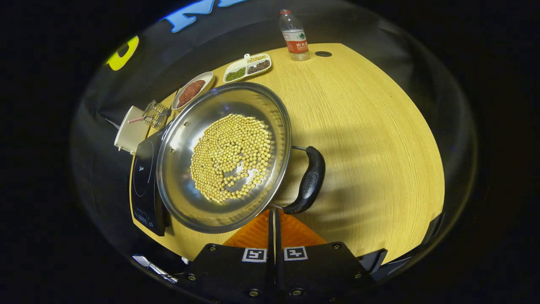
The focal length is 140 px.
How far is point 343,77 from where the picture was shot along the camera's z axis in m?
0.240

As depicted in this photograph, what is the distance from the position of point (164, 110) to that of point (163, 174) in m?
0.374

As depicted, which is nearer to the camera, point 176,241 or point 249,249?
point 249,249

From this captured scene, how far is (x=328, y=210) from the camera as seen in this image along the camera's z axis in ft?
0.553

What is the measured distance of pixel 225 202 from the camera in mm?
199

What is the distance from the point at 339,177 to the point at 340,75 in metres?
0.276

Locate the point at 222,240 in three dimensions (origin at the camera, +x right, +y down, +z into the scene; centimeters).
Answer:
(-8.9, 17.6, 18.9)

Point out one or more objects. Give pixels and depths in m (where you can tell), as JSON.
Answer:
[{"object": "black induction cooktop", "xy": [143, 177]}, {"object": "wooden table", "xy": [371, 139], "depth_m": 0.180}, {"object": "water bottle", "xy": [294, 36]}, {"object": "steel pot", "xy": [177, 169], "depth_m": 0.237}, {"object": "divided dish", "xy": [247, 67], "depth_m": 0.340}, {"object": "wire basket", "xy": [155, 113]}]

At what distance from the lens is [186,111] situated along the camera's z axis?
0.241 meters

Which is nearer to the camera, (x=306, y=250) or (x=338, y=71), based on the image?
(x=306, y=250)

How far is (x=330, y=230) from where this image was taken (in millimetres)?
156

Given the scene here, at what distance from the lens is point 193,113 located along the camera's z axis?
248 millimetres

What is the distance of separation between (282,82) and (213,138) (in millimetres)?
219

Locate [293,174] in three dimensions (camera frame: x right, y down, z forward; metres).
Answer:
(0.033, 0.032, 0.200)

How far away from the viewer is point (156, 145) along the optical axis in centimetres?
27.7

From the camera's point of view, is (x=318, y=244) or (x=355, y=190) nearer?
(x=318, y=244)

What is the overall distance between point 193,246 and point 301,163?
314 mm

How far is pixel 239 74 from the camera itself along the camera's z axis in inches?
13.44
